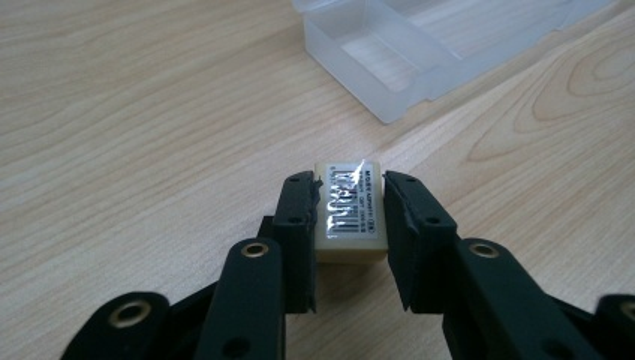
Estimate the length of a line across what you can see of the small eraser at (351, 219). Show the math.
Real size: about 3.1 cm
Endpoints: (351, 162), (351, 261)
Size in pixels = 261 - 162 = 99 px
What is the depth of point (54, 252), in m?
0.12
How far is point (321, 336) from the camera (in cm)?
10.3
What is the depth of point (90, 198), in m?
0.13
